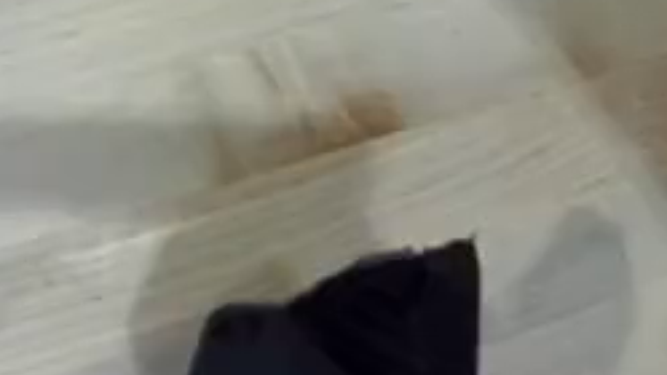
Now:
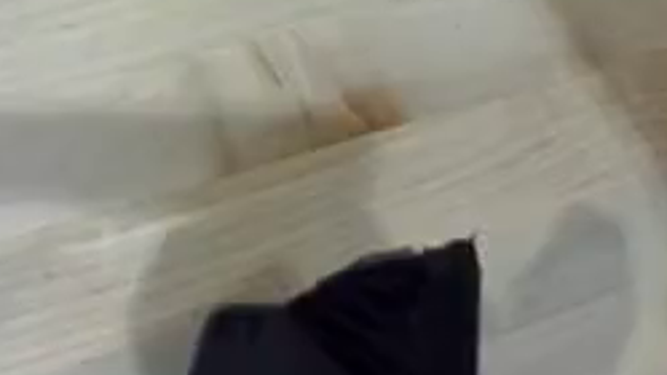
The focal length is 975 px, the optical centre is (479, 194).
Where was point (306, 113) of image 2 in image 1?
[305, 120]
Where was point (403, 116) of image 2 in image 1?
[401, 122]
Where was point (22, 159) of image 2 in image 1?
[22, 166]
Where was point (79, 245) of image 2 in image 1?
[79, 251]
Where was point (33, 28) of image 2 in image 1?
[33, 35]
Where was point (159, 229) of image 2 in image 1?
[158, 235]
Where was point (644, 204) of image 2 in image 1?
[643, 209]
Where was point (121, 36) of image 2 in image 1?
[121, 43]
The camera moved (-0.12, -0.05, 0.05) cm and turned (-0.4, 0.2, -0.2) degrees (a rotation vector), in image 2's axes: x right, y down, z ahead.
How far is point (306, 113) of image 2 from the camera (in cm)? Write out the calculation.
Match in image 1: (305, 120)
Lens distortion: small
With the camera's turn undone = (305, 120) rotated by (0.4, -0.2, 0.2) degrees = (302, 112)
Disparity in x = 302 - 306 = -4 px, too small to triangulate
Depth by eye ≈ 36.7 cm
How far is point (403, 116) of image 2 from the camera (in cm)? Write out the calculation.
Match in image 1: (401, 122)
Lens distortion: small
With the camera's turn undone = (401, 122) rotated by (0.4, -0.2, 0.2) degrees = (398, 115)
Disparity in x = 398 - 403 = -5 px, too small to triangulate
Depth by eye ≈ 38.0 cm
